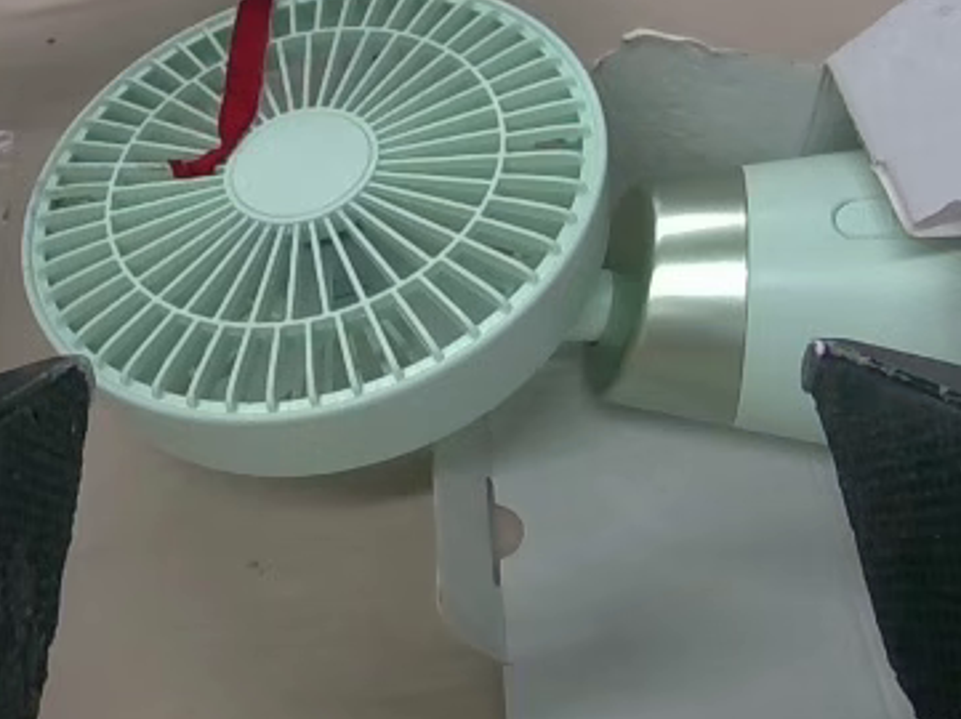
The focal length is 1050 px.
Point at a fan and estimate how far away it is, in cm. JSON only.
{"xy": [315, 307], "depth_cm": 22.2}
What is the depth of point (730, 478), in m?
0.259
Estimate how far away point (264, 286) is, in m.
0.226
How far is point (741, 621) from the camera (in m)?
0.236
